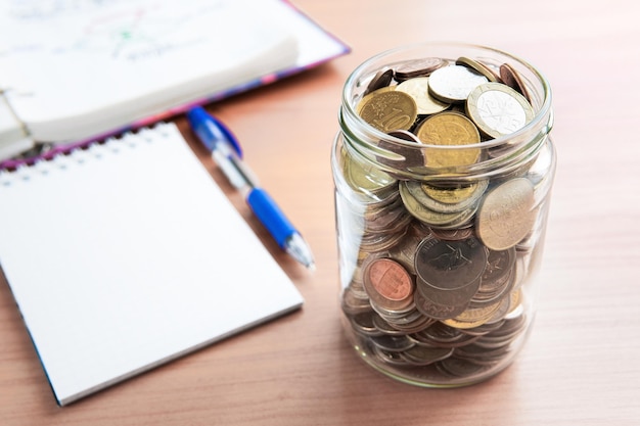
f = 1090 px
Q1. How far away does the blue pen at x=248, y=184 sit from the point where this was shot?
A1. About 493 mm

Q2. How far away does the copper coin at x=450, y=263 sit from the point where this was shot?
A2. About 366 mm

Q3. How far away does the glass jar at x=442, y=208 sit from the point where this was shot?
A3. About 355 mm

Q4. How far away does the pen clip at x=212, y=128 sit from the point where this was shot?
A4. About 521 mm

Q5. How far away does the coin at x=430, y=214 sit from the point where this was shot?
A5. About 355 mm

Q6. Before I do anything, I need to know how wide the glass jar at x=442, y=208 is.
A6. About 71 mm

